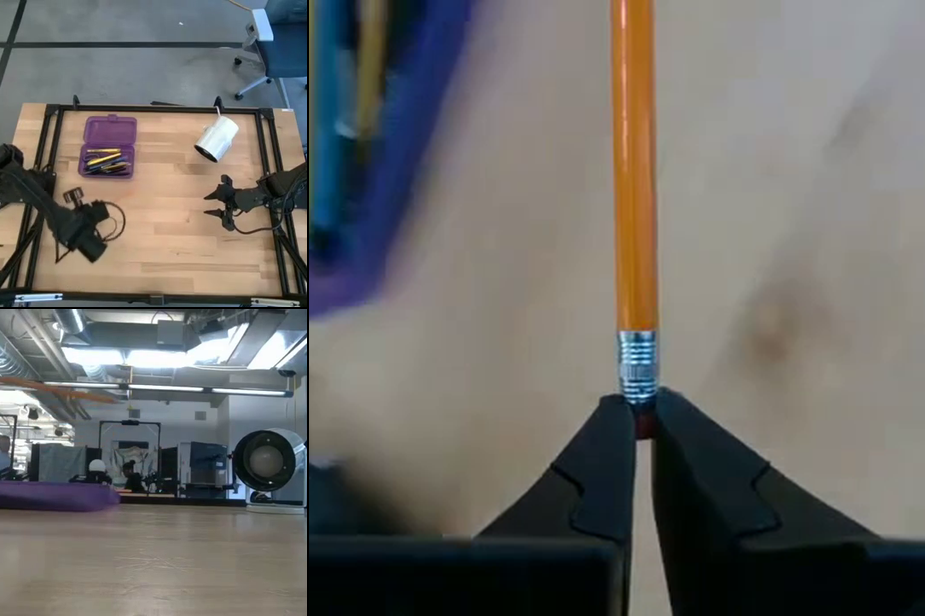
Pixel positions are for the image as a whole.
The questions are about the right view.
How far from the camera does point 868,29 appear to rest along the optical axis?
0.232 m

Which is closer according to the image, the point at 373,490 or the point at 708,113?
the point at 708,113

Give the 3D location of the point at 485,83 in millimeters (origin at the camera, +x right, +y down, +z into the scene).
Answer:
(-65, -110, 279)

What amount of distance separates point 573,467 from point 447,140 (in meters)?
0.252

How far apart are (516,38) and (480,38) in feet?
0.064

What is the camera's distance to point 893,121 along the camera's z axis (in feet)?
0.762

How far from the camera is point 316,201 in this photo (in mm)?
292

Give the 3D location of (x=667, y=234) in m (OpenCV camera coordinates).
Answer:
(0.022, -0.033, 0.260)

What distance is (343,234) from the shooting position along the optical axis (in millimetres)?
301

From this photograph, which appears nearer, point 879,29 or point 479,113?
point 879,29

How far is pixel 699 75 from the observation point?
0.251 m

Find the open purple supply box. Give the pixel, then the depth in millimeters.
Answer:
(326, 135), 290 millimeters

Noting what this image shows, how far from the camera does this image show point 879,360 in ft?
0.786

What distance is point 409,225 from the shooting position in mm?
297

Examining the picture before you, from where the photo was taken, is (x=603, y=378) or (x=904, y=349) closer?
(x=904, y=349)

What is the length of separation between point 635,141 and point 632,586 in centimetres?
23.9

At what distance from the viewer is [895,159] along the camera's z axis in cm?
23.3

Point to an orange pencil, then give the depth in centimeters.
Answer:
(632,171), 10.1 centimeters

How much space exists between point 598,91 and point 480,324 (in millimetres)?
126
